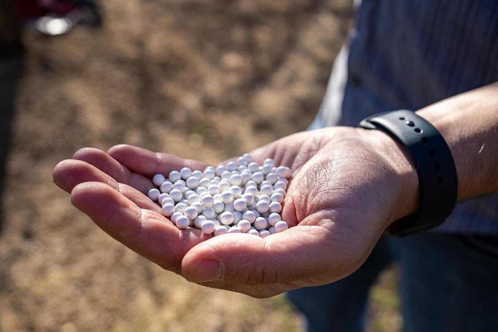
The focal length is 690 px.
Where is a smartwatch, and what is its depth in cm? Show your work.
Location: (424, 165)
Opposite edges: (404, 109), (437, 224)
Size in the image = sqrt((437 - 404)**2 + (224 - 109)**2) = 120 px
Real size ~ 5.5 cm
Depth = focal length * real size / size in the image = 690 * 5.5 / 120 = 31.6 cm
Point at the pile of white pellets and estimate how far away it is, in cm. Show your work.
Location: (225, 198)
Opposite edges: (150, 198), (284, 196)
Size in the image = sqrt((284 - 150)**2 + (198 - 196)**2) = 134 px
Real size ~ 7.0 cm
Depth = focal length * real size / size in the image = 690 * 7.0 / 134 = 36.0 cm
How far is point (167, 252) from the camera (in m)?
0.29
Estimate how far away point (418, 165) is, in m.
0.31
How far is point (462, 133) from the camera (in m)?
0.32
